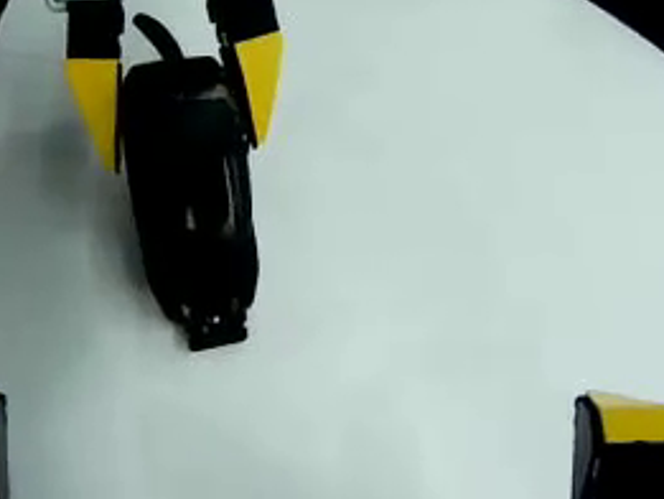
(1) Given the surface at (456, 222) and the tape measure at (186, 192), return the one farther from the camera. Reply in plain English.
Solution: Out of the surface at (456, 222) and the tape measure at (186, 192), the one further from the camera is the surface at (456, 222).
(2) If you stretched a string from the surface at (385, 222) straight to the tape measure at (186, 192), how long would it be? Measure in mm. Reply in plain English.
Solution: A straight line from the surface at (385, 222) to the tape measure at (186, 192) would be 113 mm long.
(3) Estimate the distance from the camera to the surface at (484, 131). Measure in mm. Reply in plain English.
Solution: The surface at (484, 131) appears at a camera distance of 315 mm.
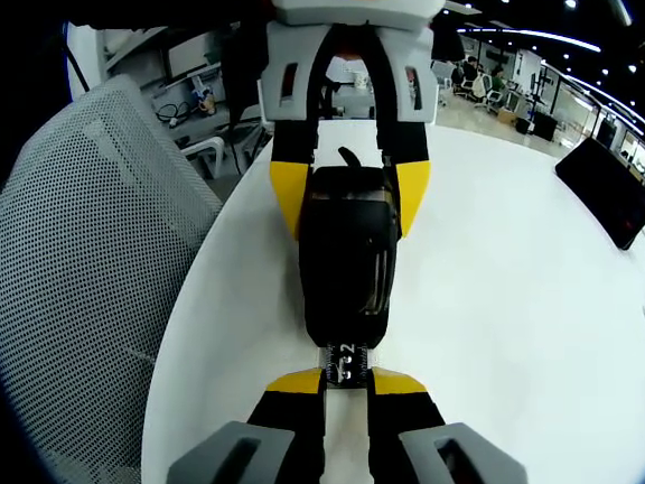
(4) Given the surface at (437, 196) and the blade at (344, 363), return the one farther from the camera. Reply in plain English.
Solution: Out of the surface at (437, 196) and the blade at (344, 363), the one further from the camera is the surface at (437, 196).
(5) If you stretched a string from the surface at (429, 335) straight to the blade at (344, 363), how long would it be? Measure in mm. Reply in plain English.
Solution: A straight line from the surface at (429, 335) to the blade at (344, 363) would be 60 mm long.
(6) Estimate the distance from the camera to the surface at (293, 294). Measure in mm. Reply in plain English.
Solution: The surface at (293, 294) appears at a camera distance of 163 mm.
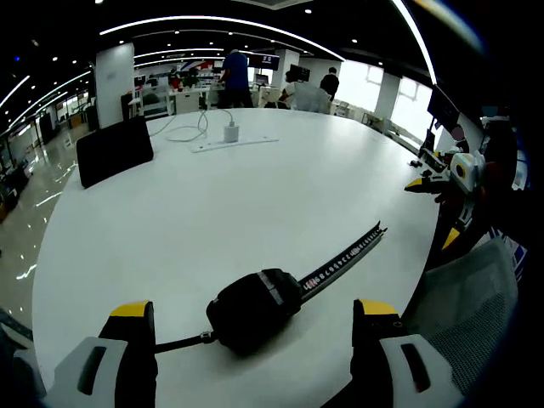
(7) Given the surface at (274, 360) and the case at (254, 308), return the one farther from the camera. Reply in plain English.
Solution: Out of the surface at (274, 360) and the case at (254, 308), the one further from the camera is the surface at (274, 360).
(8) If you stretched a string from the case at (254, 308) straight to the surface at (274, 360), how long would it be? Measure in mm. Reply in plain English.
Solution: A straight line from the case at (254, 308) to the surface at (274, 360) would be 94 mm long.
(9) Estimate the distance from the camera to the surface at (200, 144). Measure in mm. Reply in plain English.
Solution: The surface at (200, 144) appears at a camera distance of 501 mm.
